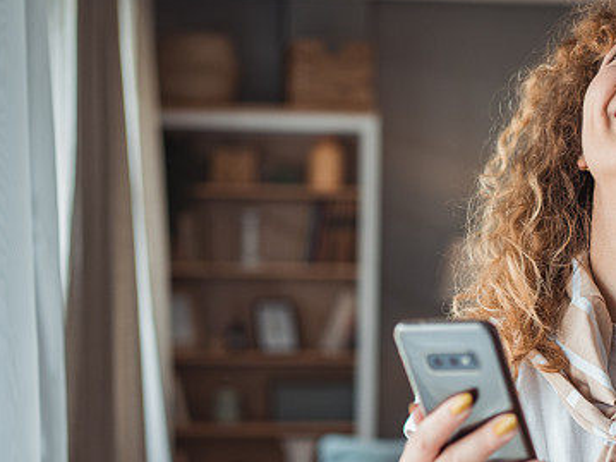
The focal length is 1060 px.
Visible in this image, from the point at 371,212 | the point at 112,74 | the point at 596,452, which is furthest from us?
the point at 371,212

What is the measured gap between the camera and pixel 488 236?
132 centimetres

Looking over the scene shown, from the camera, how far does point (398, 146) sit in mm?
4951

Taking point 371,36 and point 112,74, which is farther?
point 371,36

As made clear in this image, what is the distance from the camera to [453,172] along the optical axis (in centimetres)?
493

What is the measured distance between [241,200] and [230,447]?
1.09 metres

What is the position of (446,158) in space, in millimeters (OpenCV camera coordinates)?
(647, -335, 4939)

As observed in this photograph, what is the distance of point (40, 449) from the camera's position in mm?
1560

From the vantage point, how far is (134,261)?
99.8 inches

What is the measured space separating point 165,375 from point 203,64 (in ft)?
4.50

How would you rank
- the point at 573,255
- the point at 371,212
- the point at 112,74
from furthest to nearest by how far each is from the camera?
1. the point at 371,212
2. the point at 112,74
3. the point at 573,255

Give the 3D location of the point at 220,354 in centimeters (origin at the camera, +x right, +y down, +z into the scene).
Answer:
(-36, 52, 449)

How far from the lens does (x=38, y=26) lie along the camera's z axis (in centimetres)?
178

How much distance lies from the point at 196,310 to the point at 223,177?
23.0 inches

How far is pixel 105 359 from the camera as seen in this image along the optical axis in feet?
7.56

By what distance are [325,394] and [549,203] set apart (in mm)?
3336

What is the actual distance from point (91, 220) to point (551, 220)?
1.28 metres

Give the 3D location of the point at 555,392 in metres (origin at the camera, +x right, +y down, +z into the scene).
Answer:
(0.25, 0.16, 1.06)

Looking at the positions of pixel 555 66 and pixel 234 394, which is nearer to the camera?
pixel 555 66

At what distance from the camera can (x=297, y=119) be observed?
4.50 meters

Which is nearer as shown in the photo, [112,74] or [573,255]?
[573,255]

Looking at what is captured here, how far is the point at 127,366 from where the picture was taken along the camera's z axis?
2.49m

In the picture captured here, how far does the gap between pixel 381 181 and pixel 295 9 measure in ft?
2.80
